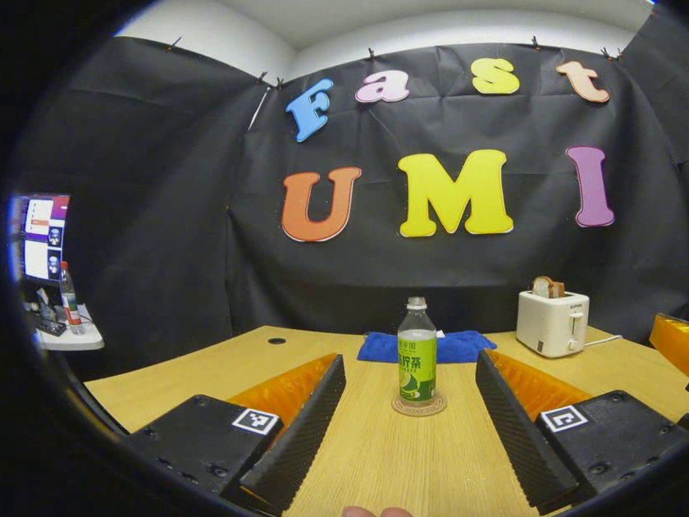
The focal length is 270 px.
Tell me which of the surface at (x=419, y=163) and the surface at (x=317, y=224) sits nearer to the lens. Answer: surface at (x=419, y=163)
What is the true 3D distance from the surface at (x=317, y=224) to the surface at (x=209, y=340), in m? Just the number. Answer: 0.613
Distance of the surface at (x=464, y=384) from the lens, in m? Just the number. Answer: 0.387
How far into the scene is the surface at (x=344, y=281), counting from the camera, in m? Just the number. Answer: 0.780
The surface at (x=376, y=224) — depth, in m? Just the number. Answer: 0.758
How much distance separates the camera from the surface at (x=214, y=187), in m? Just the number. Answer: 0.882
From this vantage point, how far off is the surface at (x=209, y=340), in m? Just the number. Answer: 0.809
